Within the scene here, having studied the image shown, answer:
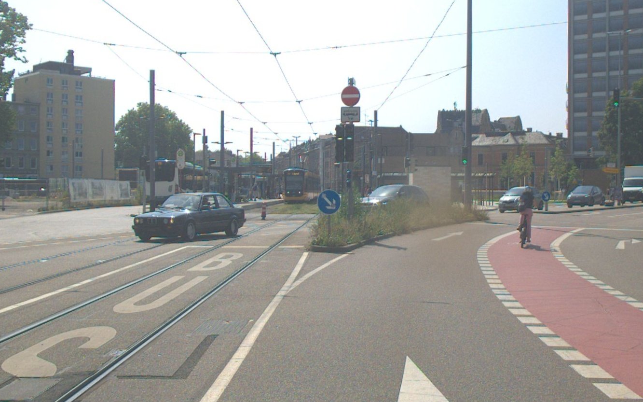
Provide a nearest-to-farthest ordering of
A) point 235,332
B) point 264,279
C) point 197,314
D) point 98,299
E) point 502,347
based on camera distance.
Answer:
point 502,347 < point 235,332 < point 197,314 < point 98,299 < point 264,279

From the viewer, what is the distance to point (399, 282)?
1292 cm

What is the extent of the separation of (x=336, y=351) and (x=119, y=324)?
8.78ft

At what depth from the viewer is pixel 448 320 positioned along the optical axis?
9.00 m

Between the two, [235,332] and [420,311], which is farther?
[420,311]

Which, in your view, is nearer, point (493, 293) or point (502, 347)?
point (502, 347)

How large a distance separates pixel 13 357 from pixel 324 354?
2.71 m

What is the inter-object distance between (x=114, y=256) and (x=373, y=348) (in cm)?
1102

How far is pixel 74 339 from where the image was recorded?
7613 millimetres

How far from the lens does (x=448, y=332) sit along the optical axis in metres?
8.17

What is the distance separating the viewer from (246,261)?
15870 mm

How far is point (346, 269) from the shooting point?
14.9 m

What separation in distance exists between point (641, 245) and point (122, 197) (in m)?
51.3

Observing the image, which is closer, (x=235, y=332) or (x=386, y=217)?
(x=235, y=332)

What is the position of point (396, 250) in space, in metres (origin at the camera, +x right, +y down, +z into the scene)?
(1.83, 1.14, 18.96)

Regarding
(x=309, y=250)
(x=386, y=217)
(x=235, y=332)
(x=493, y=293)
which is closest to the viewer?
(x=235, y=332)

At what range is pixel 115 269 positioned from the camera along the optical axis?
14.3 metres

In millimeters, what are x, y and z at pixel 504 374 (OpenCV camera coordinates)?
(1488, 1346, 6295)

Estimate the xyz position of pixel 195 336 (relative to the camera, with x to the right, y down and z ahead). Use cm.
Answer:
(-125, 129, 786)

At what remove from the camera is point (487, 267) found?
51.0 feet

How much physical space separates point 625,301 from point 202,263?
315 inches

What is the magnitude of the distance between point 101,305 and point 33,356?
3.06m

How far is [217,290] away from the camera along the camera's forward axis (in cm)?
1149
